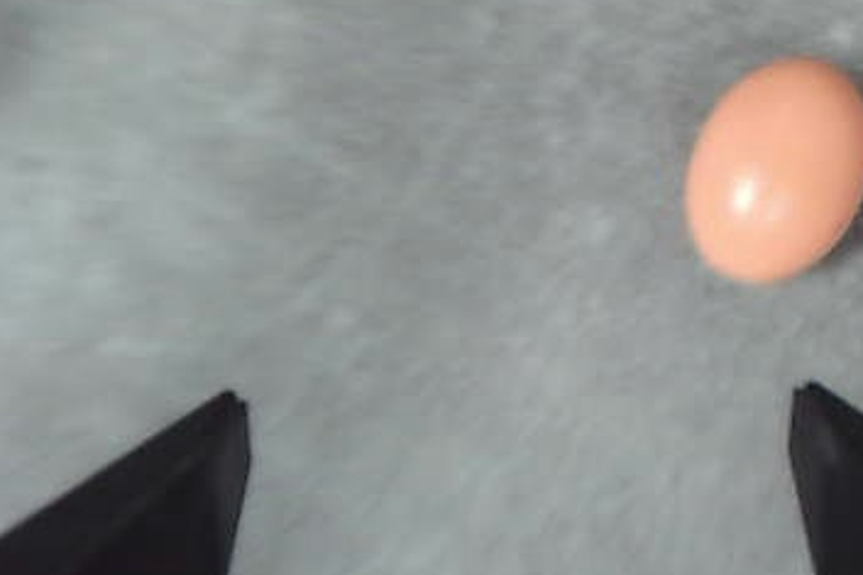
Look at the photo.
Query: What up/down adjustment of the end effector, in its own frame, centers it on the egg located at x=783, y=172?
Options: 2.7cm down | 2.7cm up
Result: 2.7cm down
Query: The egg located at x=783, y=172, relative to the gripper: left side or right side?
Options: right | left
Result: right
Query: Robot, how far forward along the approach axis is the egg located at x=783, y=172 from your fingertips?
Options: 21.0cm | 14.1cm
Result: 14.1cm
